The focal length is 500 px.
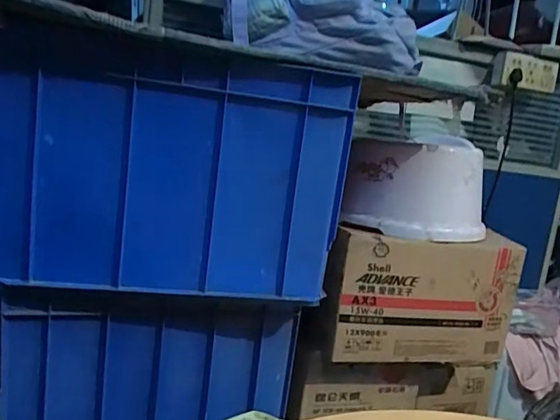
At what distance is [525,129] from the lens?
158.8 centimetres

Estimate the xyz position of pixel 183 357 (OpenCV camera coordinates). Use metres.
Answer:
(-0.171, 0.262, 0.903)

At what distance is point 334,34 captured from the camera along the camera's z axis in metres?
0.93

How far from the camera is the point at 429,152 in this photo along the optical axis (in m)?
0.98

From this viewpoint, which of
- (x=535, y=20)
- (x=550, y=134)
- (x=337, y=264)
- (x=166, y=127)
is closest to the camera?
(x=166, y=127)

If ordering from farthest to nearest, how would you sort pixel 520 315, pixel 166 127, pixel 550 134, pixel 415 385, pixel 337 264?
pixel 550 134 > pixel 520 315 > pixel 415 385 > pixel 337 264 > pixel 166 127

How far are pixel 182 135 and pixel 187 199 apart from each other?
14.2 centimetres

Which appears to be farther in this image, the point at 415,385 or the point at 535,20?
the point at 535,20

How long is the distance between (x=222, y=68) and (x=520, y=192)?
3.631 feet

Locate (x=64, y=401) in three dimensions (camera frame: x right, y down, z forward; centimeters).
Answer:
(-35.2, 31.3, 84.0)

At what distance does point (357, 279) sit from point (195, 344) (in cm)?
31.6

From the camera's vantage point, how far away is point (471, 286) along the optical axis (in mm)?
984

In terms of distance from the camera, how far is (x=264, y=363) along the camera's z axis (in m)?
0.94

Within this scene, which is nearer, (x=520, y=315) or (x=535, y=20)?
(x=520, y=315)

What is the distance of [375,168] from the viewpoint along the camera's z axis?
3.368 ft

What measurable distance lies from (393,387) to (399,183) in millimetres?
434

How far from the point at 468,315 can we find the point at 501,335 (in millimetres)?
112

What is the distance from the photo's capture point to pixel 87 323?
81.6 centimetres

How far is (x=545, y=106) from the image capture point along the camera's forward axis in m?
1.57

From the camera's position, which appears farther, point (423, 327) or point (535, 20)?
point (535, 20)

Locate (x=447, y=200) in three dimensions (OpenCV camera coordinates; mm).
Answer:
(329, -19, 974)

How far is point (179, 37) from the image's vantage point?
71.0 centimetres

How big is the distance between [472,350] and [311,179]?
1.722 ft
